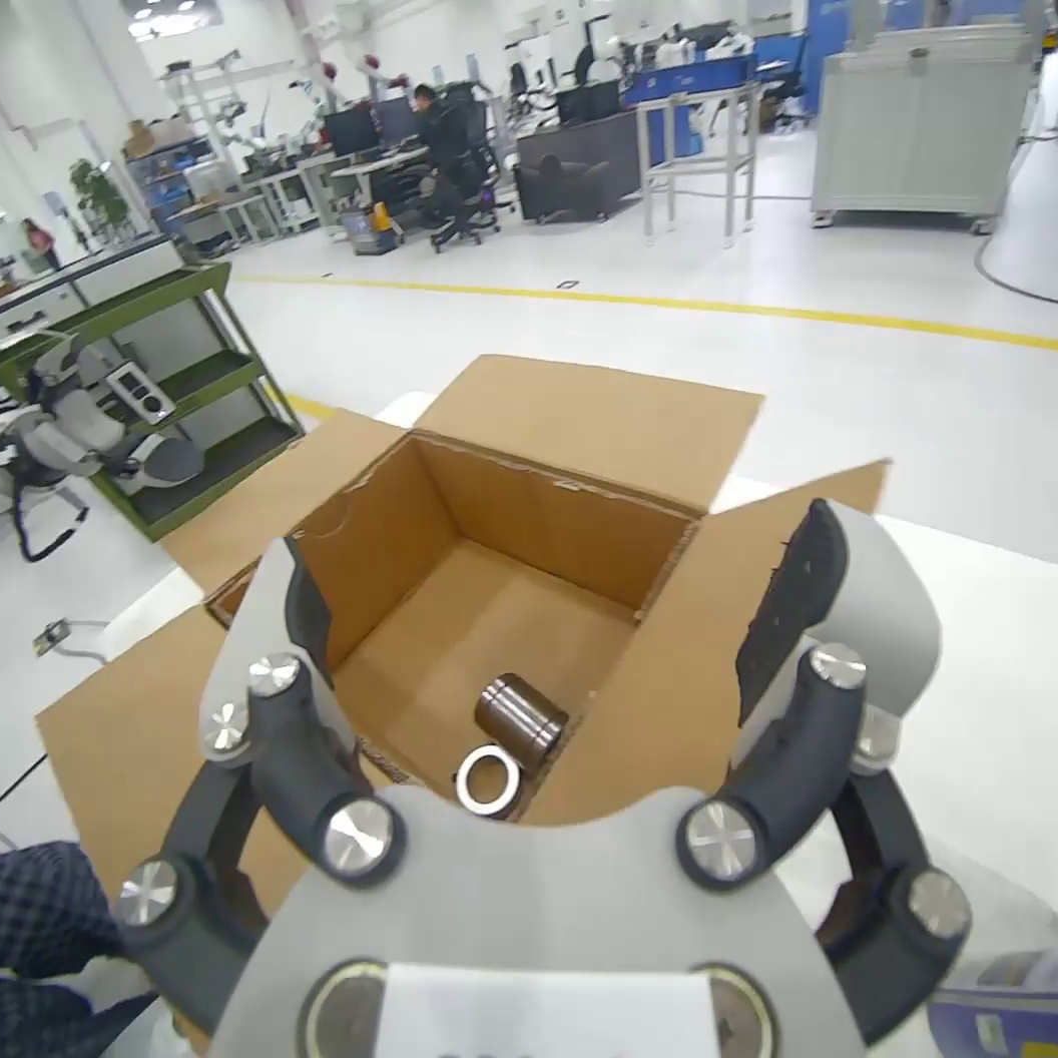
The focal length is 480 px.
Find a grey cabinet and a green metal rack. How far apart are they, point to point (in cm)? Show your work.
Grey cabinet: pixel (912, 130), depth: about 233.9 cm
Green metal rack: pixel (215, 385), depth: about 160.5 cm
Offset in the image plane: about 349.4 cm
Depth offset = 233.9 - 160.5 = 73.4 cm
Distance = sqrt(offset in the image plane^2 + depth offset^2) = sqrt(349.4^2 + 73.4^2) = 357.0 cm
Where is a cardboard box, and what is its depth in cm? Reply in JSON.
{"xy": [549, 531], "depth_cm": 45.1}
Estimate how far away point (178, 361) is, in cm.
166.9
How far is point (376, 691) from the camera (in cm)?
45.3
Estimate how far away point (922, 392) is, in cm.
156.3
